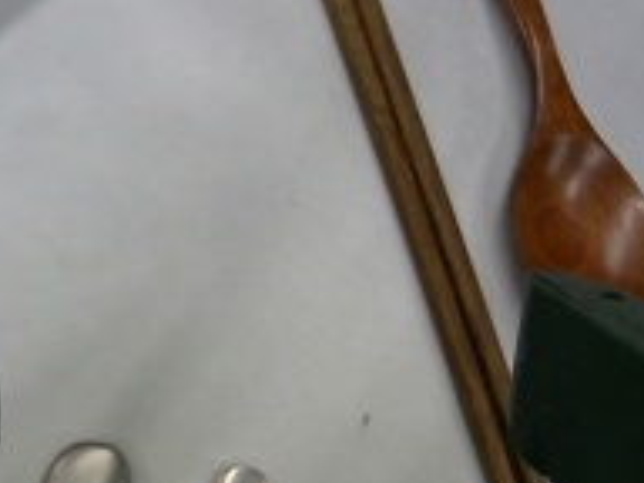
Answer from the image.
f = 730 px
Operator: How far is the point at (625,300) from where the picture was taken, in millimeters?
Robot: about 95 millimeters
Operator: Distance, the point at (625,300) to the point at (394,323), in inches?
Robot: about 3.7 inches
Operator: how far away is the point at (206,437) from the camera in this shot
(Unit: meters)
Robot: about 0.162 meters
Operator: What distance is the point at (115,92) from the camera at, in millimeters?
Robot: about 183 millimeters
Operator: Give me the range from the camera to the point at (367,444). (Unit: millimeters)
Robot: about 174 millimeters
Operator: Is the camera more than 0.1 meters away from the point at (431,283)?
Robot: yes
